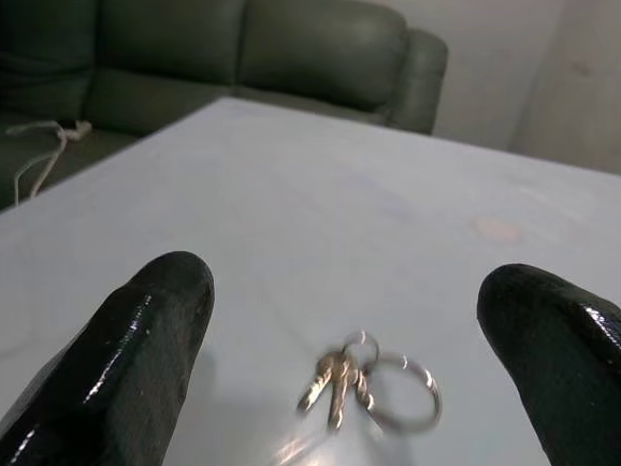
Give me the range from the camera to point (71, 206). ~31.3cm
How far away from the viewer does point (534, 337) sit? ~8.1cm
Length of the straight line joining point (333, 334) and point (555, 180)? ~60.2cm
